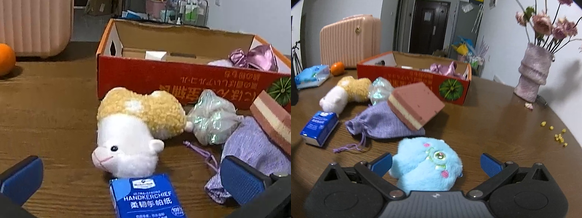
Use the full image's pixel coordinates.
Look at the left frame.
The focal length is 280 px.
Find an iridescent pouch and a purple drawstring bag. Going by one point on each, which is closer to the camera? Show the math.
Iridescent pouch: at (212, 116), depth ≈ 30.6 cm
Purple drawstring bag: at (253, 153), depth ≈ 25.7 cm
Depths: 25.7 < 30.6
Answer: purple drawstring bag
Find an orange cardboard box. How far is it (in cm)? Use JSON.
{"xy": [171, 75], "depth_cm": 38.5}
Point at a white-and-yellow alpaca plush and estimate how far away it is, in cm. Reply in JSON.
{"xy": [134, 129], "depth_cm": 27.0}
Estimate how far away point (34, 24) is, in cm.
48.4
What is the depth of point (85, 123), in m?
0.354
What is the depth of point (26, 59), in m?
0.529
